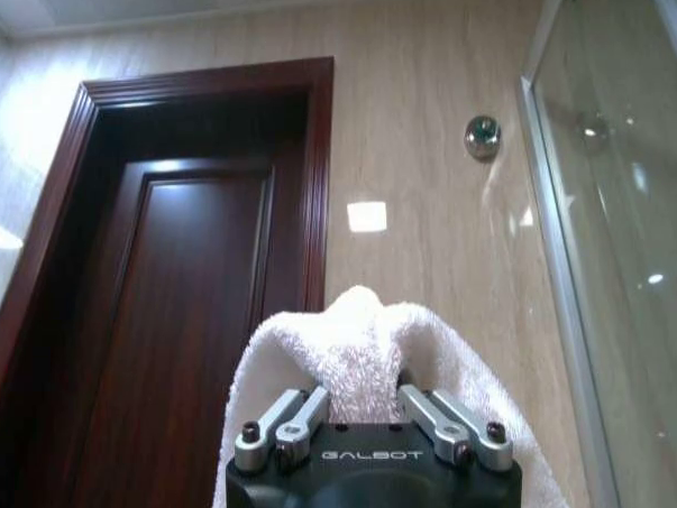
**Question:** Camera-to-towel at pixel x=360, y=347 range? Round it.
**Answer:** 18 cm

**Question:** Is the surface at x=616, y=39 further back in the scene than the surface at x=348, y=258? True or false?
**Answer:** False

**Question:** Do you think the surface at x=439, y=398 or the surface at x=108, y=10 is closer to the camera?
**Answer:** The surface at x=439, y=398

